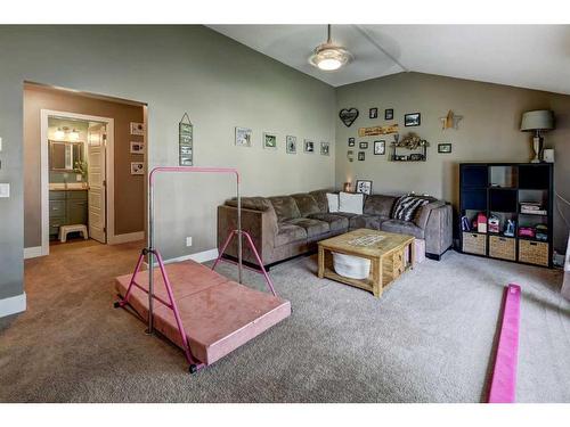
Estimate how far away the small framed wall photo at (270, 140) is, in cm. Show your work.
Endpoints: (270, 133), (270, 148)
True size ≈ 25.1 cm
Size in pixels = 148 - 133 = 15 px
Focal length ≈ 310 px
Depth = focal length · true size / size in pixels = 310 · 25.1 / 15 = 518.7 cm
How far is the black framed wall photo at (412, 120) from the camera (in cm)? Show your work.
Endpoints: (403, 119), (421, 119)
True size ≈ 28.5 cm
Size in pixels = 421 - 403 = 18 px
Depth = focal length · true size / size in pixels = 310 · 28.5 / 18 = 490.8 cm
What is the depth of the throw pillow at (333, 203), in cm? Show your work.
Endpoints: (332, 192), (333, 212)
True size ≈ 34.9 cm
Size in pixels = √((333 - 332)² + (212 - 192)²) = 20 px
Depth = focal length · true size / size in pixels = 310 · 34.9 / 20 = 541.0 cm
